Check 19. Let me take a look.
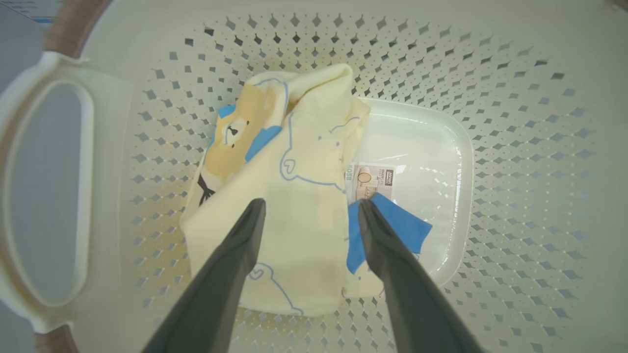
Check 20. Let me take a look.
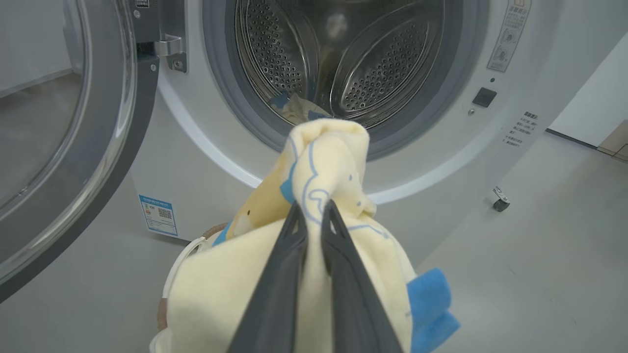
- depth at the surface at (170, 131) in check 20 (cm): 33.7
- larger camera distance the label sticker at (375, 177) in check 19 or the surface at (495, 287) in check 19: label sticker at (375, 177) in check 19
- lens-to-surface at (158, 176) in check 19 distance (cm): 17.0
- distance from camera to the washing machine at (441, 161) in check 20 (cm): 36.9
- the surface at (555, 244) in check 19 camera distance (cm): 14.7
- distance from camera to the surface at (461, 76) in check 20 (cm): 29.4
